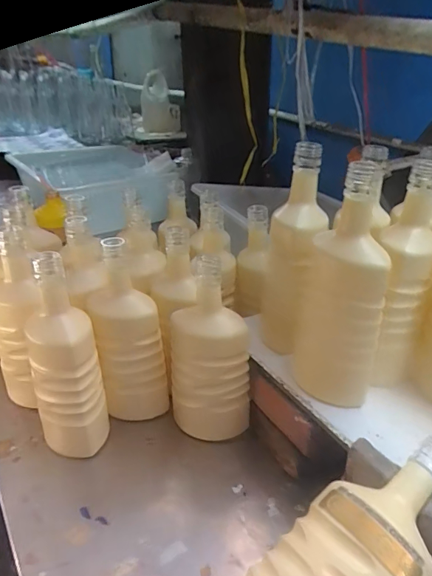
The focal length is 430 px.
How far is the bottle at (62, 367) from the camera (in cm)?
49.6
